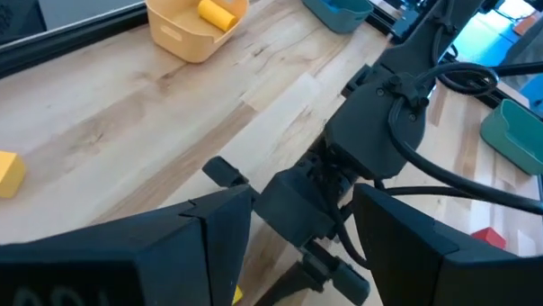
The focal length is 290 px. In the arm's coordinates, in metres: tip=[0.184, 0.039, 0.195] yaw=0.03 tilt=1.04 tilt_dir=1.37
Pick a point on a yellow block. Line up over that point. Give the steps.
Yellow block: at (5, 169)
Where the gripper would land: (204, 296)
Error right in the picture ≈ -0.181 m
Error up in the picture ≈ 0.078 m
Picture right, in the arm's axes = (cos(yaw), sin(yaw)) = (cos(0.03), sin(0.03)) = (1.000, 0.030)
Picture up, in the arm's axes = (-sin(yaw), cos(yaw)) = (-0.030, 1.000)
Move = error right × picture right + error up × picture up = -0.181 × (1.000, 0.030) + 0.078 × (-0.030, 1.000) = (-0.183, 0.073) m
Goal = tip + move = (0.184, 0.039) + (-0.183, 0.073) = (0.001, 0.112) m
Distance to move = √((-0.183)² + 0.073²) = 0.197 m
Lined up already (within 0.02 m)? 0.197 ≥ 0.02, so no
